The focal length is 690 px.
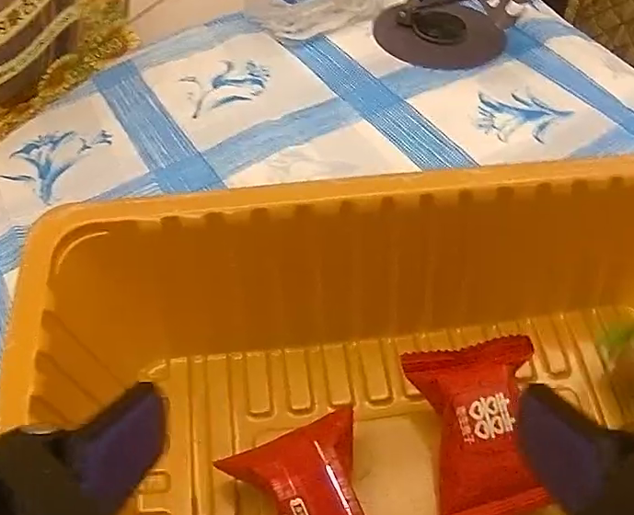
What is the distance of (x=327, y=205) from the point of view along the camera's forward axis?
0.779 ft

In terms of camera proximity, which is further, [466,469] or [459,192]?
[459,192]

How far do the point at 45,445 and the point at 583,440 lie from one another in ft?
0.279

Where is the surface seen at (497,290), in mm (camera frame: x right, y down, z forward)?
(72, 13, 268)

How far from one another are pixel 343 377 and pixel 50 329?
11.3 centimetres

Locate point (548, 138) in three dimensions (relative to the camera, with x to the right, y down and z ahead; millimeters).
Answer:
(127, -65, 357)

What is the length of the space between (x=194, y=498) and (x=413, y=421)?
0.280 ft

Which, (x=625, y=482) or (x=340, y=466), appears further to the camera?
(x=340, y=466)

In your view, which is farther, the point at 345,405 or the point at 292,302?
the point at 292,302

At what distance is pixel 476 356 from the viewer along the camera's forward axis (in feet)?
0.771

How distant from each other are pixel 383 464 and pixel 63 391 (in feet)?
0.375

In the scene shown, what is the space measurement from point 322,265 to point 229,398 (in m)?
0.063

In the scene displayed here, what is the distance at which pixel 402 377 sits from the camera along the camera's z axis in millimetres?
263

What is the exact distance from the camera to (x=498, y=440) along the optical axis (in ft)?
0.713

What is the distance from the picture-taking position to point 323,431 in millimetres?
221

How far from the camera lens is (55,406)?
7.87 inches

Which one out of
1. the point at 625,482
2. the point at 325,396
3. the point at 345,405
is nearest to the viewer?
the point at 625,482

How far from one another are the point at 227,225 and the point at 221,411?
7.2 cm

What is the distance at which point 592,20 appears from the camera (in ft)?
2.578

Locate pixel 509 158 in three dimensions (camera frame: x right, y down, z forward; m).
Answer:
(0.100, -0.051, 0.346)

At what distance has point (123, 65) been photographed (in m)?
0.410

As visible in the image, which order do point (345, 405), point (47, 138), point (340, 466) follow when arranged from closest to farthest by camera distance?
point (340, 466), point (345, 405), point (47, 138)

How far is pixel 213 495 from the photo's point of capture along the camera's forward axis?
23.2 centimetres
